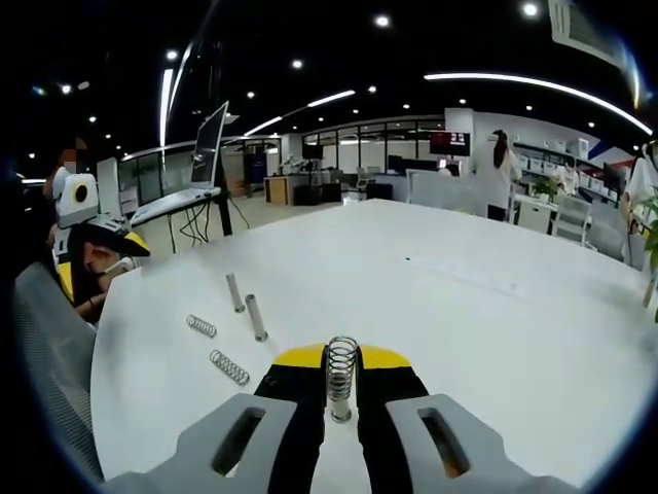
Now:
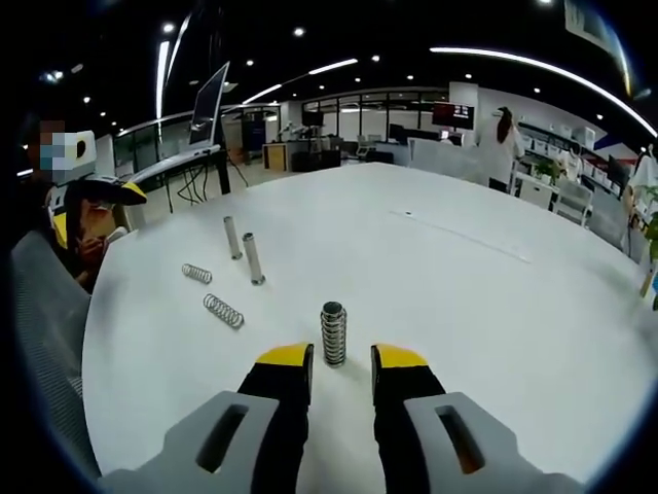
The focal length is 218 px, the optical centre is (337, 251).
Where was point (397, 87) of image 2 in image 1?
[394, 117]
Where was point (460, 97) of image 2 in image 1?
[455, 123]
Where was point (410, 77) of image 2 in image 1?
[406, 106]
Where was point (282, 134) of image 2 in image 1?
[283, 167]
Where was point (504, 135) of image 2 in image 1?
[500, 159]
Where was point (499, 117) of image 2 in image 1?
[494, 142]
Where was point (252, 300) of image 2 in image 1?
[256, 356]
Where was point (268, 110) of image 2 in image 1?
[269, 142]
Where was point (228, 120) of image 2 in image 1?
[230, 152]
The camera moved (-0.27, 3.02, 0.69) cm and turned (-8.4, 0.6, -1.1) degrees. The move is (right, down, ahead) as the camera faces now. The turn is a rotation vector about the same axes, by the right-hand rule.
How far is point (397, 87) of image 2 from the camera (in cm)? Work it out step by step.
Same point in image 1: (394, 117)
Lens distortion: too large to triangulate
Depth ≈ 459.6 cm
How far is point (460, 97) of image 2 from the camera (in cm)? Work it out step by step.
Same point in image 1: (455, 123)
Lens distortion: too large to triangulate
Depth ≈ 377.5 cm
